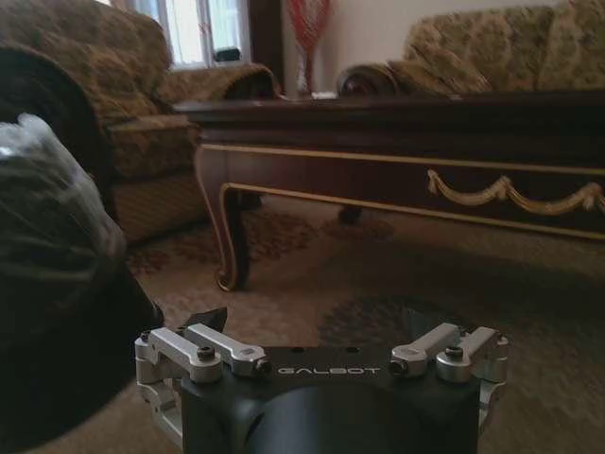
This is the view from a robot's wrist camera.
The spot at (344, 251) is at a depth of 1.266 m.
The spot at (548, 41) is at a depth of 1.811 m.
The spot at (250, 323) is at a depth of 0.876 m.
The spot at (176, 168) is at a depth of 1.339 m.
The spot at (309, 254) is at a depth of 1.239 m.
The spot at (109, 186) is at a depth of 1.174 m.
